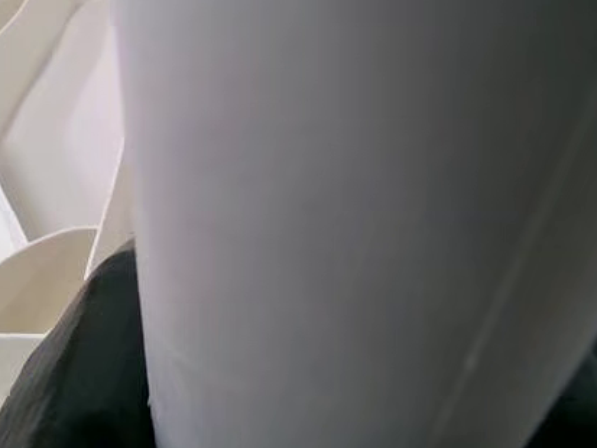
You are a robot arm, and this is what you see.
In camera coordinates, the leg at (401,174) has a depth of 47 mm.
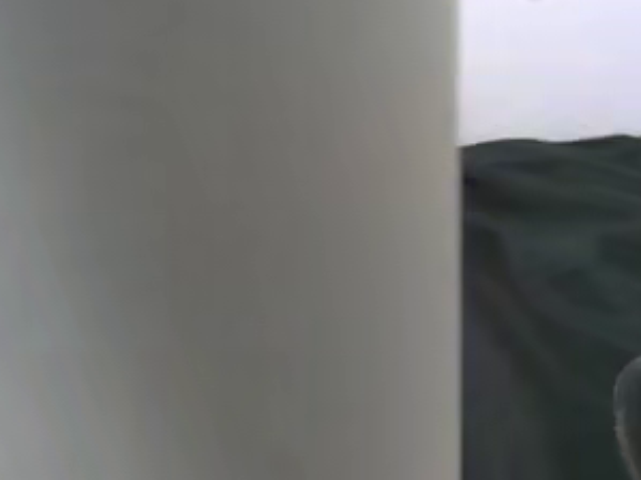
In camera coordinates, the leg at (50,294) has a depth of 53 mm.
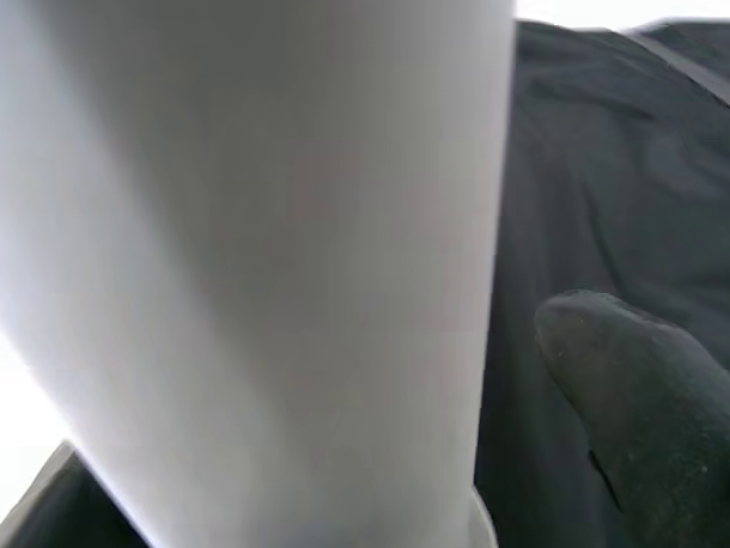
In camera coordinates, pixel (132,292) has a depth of 58 mm.
